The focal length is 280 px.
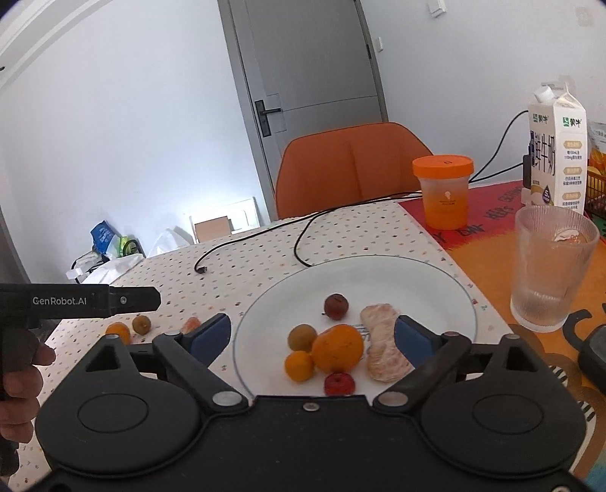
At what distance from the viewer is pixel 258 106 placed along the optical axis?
155.3 cm

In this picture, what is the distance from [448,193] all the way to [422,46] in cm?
102.7

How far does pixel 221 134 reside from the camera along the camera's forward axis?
1.611 m

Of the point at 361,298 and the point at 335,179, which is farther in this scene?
the point at 335,179

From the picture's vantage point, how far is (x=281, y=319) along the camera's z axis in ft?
0.920

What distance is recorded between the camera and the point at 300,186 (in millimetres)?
753

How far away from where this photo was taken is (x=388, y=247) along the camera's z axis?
0.407 meters

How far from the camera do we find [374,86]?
1561 millimetres

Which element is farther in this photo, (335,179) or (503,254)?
(335,179)

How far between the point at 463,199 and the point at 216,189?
163.7 cm

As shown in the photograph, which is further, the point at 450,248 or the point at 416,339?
the point at 450,248

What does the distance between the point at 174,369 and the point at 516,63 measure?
958 mm

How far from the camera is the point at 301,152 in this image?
0.769 metres

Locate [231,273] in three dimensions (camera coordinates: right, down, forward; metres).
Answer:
(-0.129, 0.037, 0.442)

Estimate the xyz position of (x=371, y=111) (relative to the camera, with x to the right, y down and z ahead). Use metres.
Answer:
(0.382, -0.891, 1.630)

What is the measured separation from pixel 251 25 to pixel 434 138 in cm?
129.6

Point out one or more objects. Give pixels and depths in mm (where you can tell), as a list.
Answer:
- longan (302,336): 242 mm
- peeled segment (382,351): 213 mm
- milk carton (559,151)
- ribbed glass (549,265)
- orange-lidded cup (445,193): 392 mm
- white plate (446,291): 240 mm

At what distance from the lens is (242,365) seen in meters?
0.209
